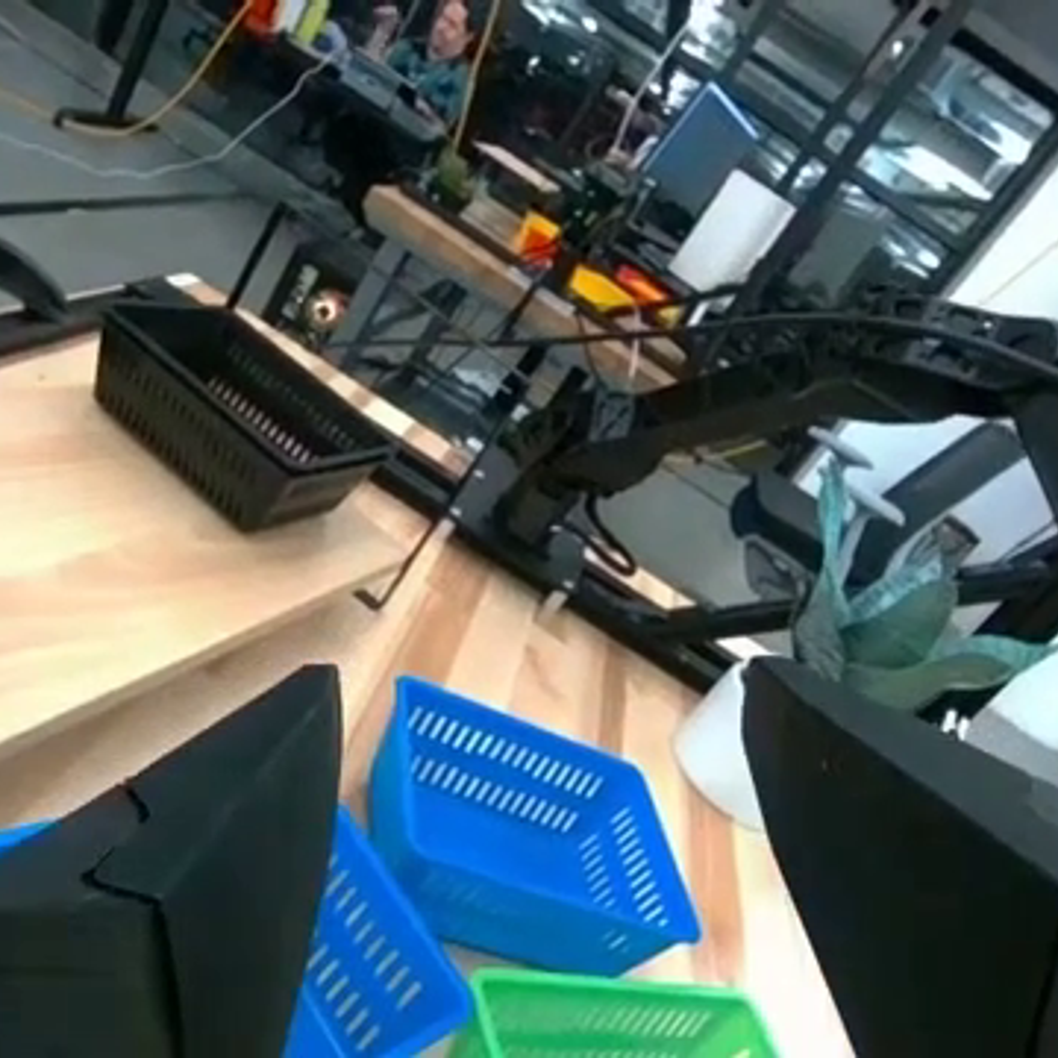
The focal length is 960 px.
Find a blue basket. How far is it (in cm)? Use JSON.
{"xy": [518, 839], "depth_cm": 51.4}
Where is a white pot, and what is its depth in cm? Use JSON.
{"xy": [709, 745], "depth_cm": 67.3}
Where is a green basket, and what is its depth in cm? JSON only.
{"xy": [551, 1015], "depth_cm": 39.6}
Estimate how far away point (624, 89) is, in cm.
383.9
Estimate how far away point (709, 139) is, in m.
2.893
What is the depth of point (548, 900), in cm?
41.3
